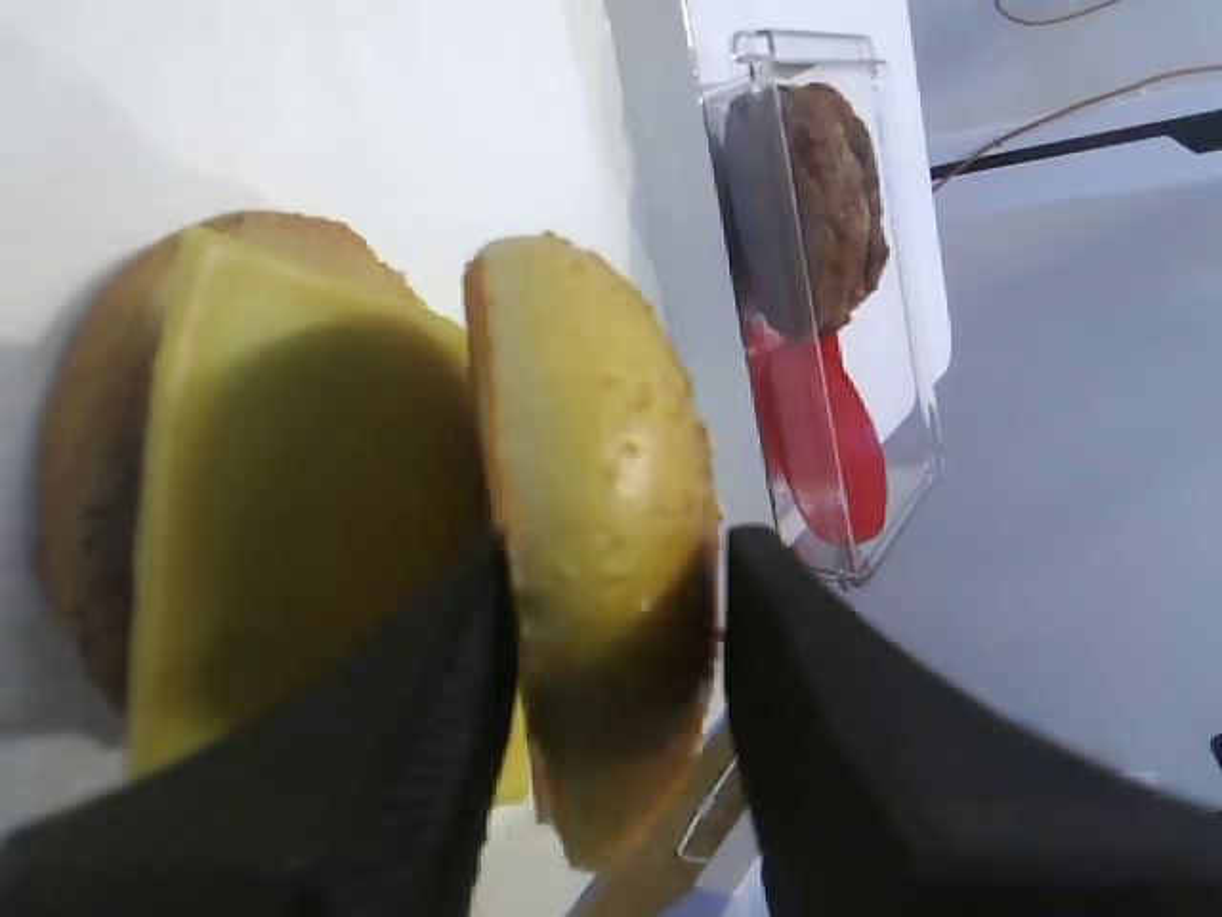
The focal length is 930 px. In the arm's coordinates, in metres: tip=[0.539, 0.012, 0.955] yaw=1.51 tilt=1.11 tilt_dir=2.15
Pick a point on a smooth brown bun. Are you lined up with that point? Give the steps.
Smooth brown bun: at (90, 447)
Where the gripper would land if it went straight down: (621, 630)
Gap right in the picture ≈ -0.025 m
Gap up in the picture ≈ 0.028 m
Picture right, in the arm's axes = (cos(yaw), sin(yaw)) = (cos(1.51), sin(1.51)) = (0.061, 0.998)
Picture up, in the arm's axes = (-sin(yaw), cos(yaw)) = (-0.998, 0.061)
Move = gap right × picture right + gap up × picture up = -0.025 × (0.061, 0.998) + 0.028 × (-0.998, 0.061) = (-0.029, -0.023) m
Target = tip + move = (0.539, 0.012) + (-0.029, -0.023) = (0.510, -0.011) m
Distance to move = √((-0.029)² + (-0.023)²) = 0.037 m
Lined up (within 0.02 m)? 0.037 ≥ 0.02, so no
